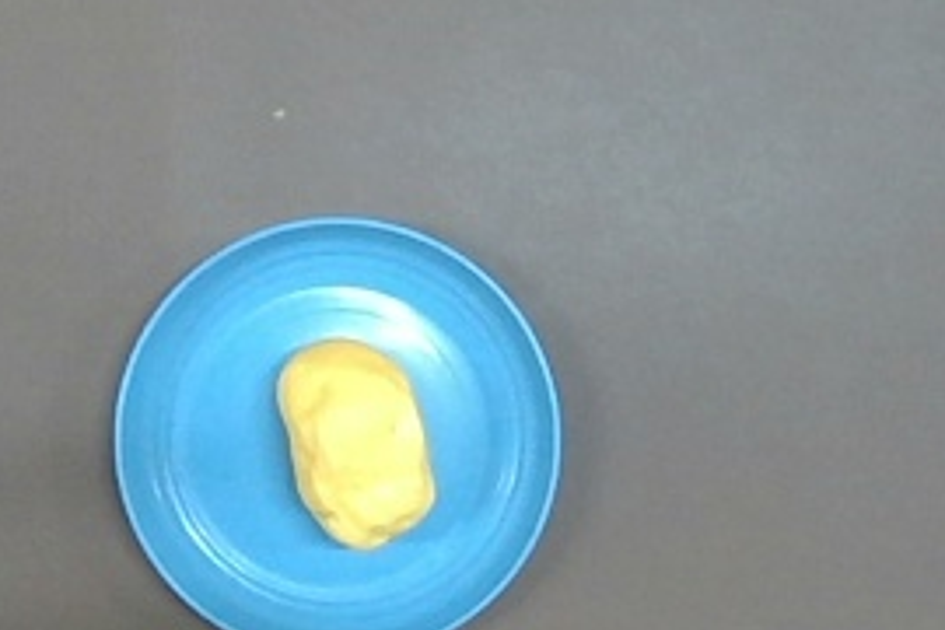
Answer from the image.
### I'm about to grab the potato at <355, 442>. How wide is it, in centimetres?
My estimate is 5.9 cm.

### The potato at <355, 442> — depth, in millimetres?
573 mm, roughly.

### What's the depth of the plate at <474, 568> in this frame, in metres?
Around 0.620 m.

